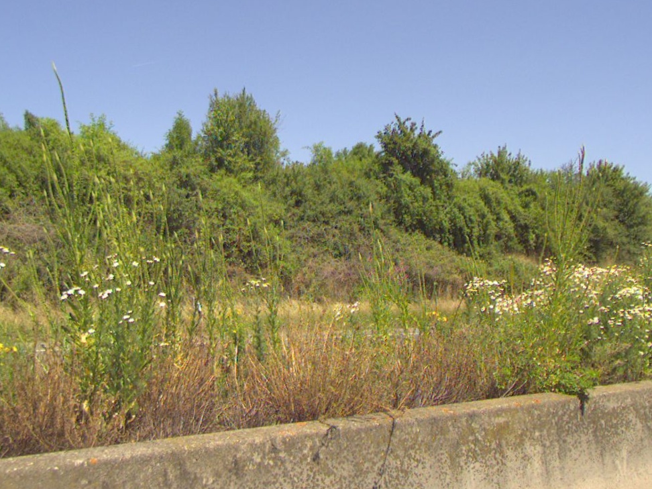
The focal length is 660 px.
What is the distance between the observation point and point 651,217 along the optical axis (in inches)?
2120

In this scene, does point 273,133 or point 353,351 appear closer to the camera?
point 353,351

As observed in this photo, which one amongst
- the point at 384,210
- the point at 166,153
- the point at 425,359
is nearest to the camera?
the point at 425,359

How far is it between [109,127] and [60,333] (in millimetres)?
32672

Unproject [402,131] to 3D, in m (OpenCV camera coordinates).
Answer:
(4.42, -6.48, 40.49)

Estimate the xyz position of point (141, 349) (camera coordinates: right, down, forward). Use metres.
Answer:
(-1.02, 0.56, 3.56)

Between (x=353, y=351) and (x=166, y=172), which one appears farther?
(x=166, y=172)

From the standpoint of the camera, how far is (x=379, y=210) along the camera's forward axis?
36619 millimetres

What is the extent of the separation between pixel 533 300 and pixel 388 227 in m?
31.7

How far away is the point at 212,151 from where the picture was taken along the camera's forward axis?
33.2 m

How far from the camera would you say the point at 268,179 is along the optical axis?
1391 inches

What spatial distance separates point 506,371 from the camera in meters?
4.05

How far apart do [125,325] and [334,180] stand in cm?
3241

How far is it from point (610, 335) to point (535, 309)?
0.54m

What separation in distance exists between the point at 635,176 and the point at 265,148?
1180 inches

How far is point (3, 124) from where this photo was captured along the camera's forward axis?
27.4 metres

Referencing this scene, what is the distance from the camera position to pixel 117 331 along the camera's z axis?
2.67 metres

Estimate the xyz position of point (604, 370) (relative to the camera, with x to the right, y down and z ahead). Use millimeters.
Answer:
(1694, 751, 4342)

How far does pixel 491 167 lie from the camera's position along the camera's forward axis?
47.0 meters

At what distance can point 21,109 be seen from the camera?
3335cm

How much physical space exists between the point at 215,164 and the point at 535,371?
3034 cm

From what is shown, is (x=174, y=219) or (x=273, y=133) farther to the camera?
(x=273, y=133)

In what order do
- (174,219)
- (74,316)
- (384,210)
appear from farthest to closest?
(384,210) → (174,219) → (74,316)
